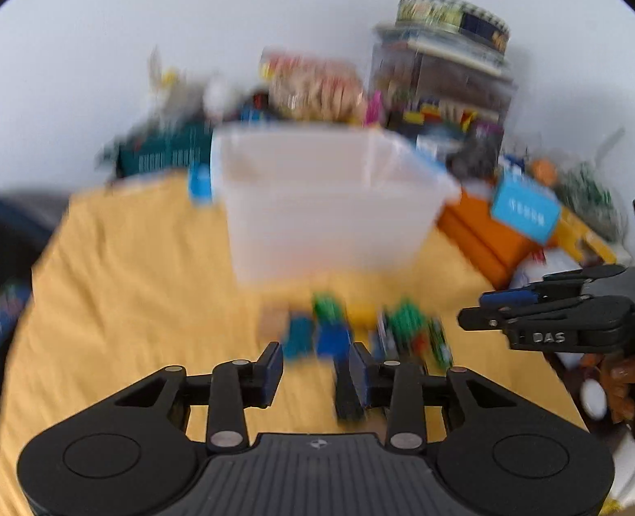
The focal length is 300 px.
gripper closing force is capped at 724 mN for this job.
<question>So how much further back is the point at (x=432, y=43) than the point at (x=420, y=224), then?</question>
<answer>Approximately 9.0 cm</answer>
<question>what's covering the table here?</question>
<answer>a plain yellow-orange cloth is spread over it.</answer>
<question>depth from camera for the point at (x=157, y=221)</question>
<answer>Approximately 38.4 cm</answer>
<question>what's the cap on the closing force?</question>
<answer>724 mN</answer>
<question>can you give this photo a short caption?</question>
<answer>robot gripper facing a cluttered tabletop</answer>
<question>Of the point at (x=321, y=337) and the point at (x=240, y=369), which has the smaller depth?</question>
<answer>The point at (x=240, y=369)</answer>
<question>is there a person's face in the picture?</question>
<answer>no, there isn't</answer>
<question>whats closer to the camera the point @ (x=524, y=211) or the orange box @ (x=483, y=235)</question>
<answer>The point @ (x=524, y=211)</answer>
